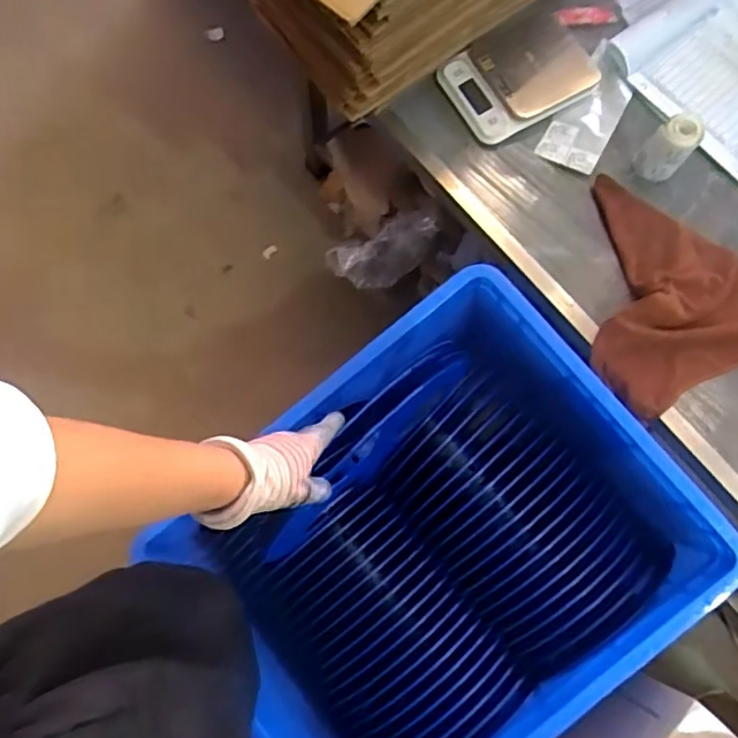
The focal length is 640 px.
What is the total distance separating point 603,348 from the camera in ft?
2.701

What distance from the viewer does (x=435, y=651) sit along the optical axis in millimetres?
829

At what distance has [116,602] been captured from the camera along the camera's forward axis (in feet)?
1.742

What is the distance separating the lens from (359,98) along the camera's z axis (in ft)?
2.769

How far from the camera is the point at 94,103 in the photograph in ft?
4.397

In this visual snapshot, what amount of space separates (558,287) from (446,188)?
21.8 cm

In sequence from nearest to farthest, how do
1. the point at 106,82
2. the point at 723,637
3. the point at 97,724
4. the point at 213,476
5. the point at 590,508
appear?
the point at 97,724
the point at 213,476
the point at 590,508
the point at 723,637
the point at 106,82

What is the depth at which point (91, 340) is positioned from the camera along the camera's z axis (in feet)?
4.629

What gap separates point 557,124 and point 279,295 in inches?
25.30

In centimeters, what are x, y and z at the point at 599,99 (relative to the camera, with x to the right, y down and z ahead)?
(32.1, -37.5, 89.3)

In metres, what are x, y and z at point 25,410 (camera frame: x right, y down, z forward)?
(-0.186, 0.022, 0.347)

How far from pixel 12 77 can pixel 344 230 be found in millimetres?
763

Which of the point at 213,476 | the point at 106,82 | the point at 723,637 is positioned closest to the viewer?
the point at 213,476

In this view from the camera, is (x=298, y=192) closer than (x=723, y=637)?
No

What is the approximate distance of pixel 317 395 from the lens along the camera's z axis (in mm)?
798

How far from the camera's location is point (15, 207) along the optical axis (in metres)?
1.423

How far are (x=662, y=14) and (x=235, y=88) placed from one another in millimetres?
841

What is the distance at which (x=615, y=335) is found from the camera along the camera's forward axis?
0.817 metres

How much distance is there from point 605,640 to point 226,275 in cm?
94.9

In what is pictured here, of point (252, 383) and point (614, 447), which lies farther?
point (252, 383)

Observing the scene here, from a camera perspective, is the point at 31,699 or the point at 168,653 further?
the point at 168,653

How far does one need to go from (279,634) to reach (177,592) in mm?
272

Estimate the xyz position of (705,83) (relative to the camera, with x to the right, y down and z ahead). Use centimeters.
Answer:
(47.4, -40.3, 90.4)
